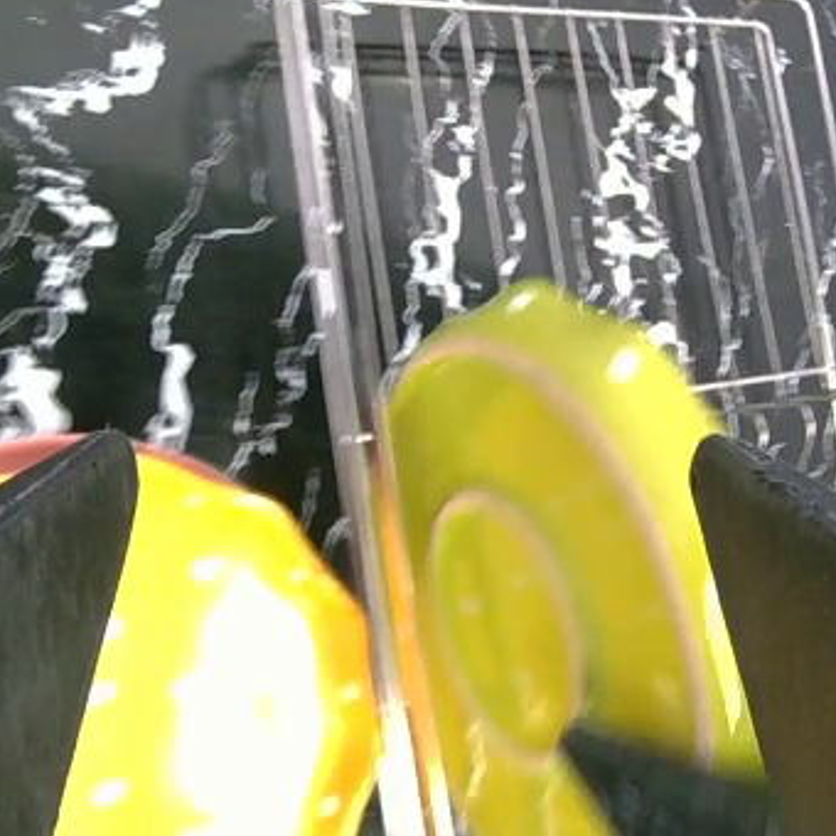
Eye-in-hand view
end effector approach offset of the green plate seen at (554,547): 1.4 inches
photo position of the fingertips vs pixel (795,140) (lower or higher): Lower
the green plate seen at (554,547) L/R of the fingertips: Right
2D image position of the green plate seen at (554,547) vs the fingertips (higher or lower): Lower
